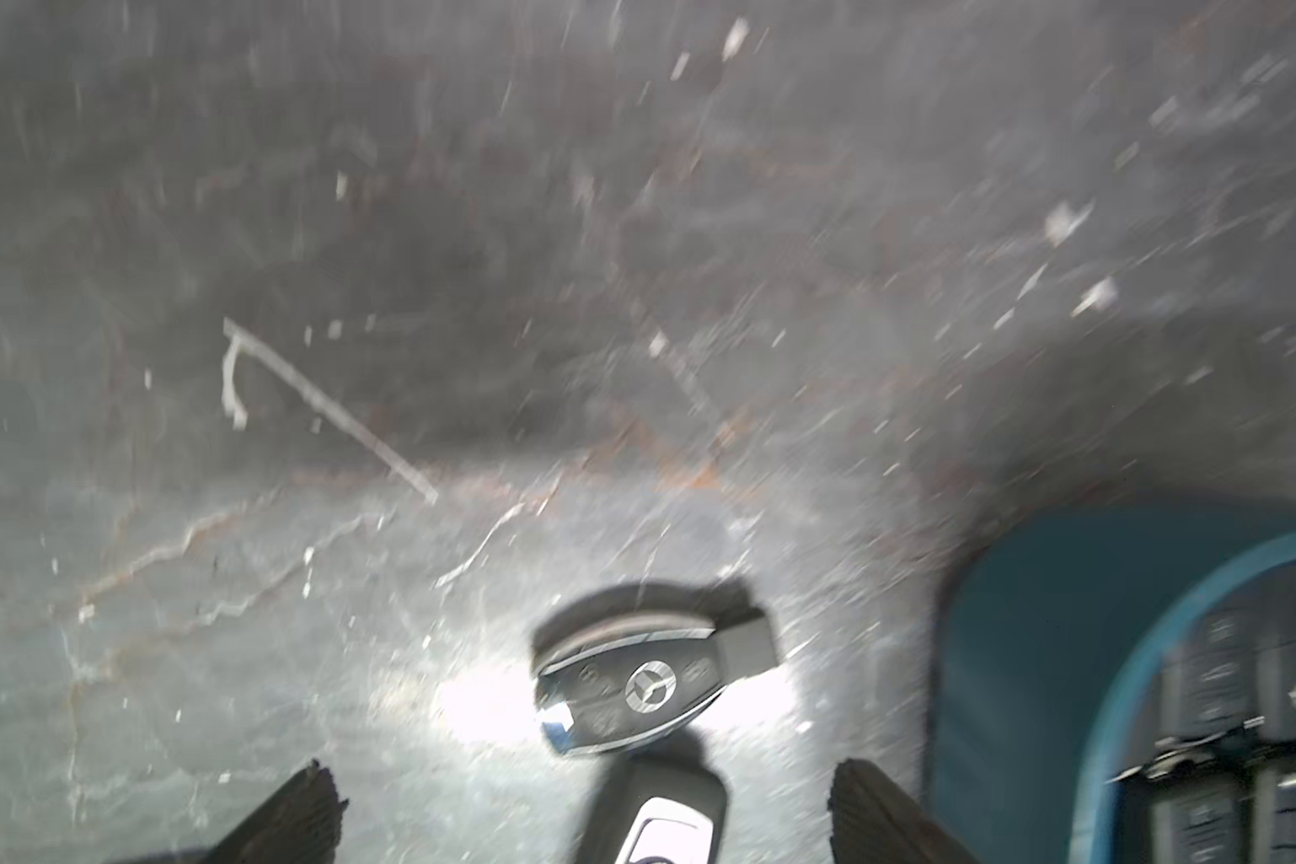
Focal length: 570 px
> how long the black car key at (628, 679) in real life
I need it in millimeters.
72 millimeters.
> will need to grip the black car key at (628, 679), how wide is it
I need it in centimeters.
3.4 centimeters.
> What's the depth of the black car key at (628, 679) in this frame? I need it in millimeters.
162 millimeters.
